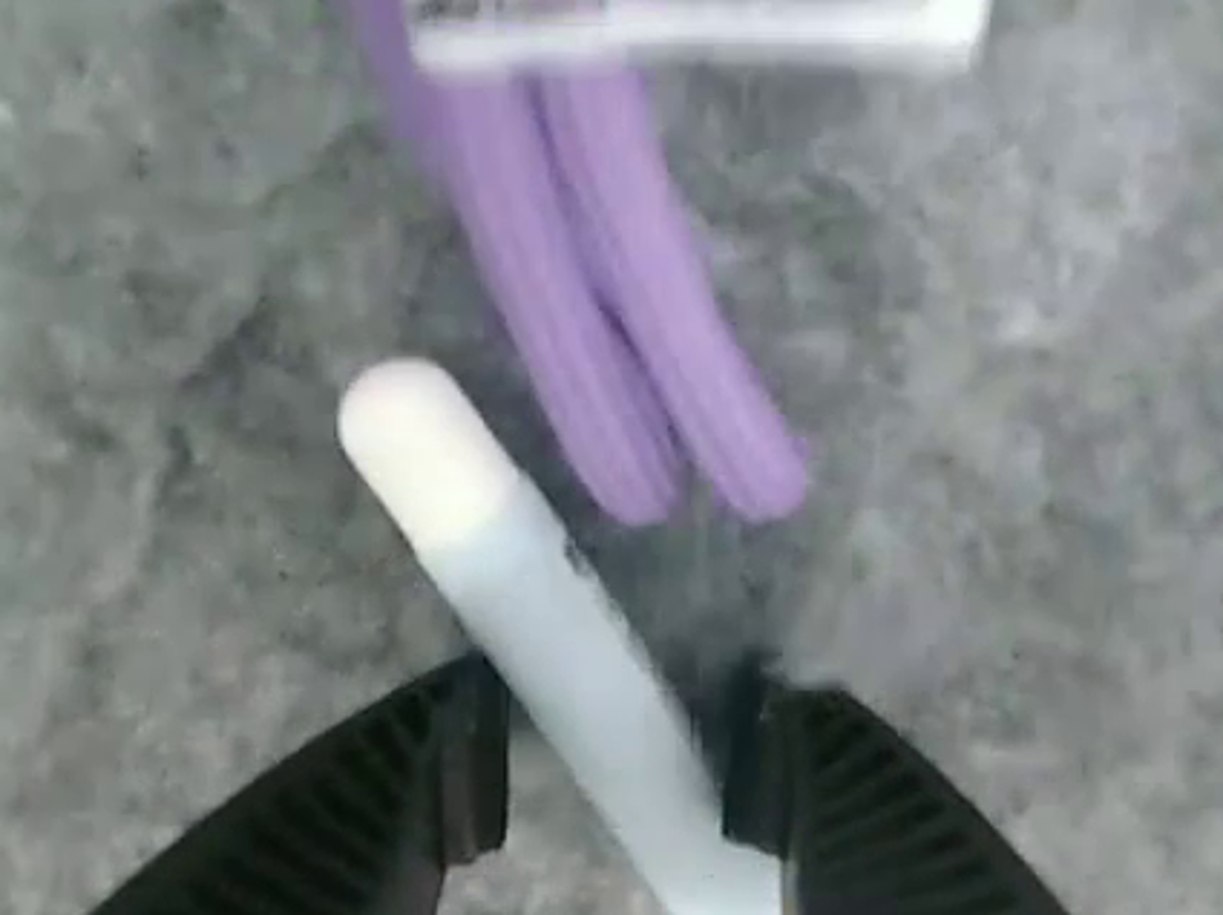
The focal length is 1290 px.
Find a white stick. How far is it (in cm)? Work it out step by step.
Pixel: (516, 574)
Endpoints: (541, 735), (655, 667)
Size in the image = √((655 − 541)² + (735 − 667)²) = 133 px
Actual size ≈ 1.3 cm
Distance from the camera = focal length × actual size / size in the image = 1290 × 1.3 / 133 = 12.6 cm
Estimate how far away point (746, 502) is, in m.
0.121
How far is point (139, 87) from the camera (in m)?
0.106
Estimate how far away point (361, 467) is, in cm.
11.8
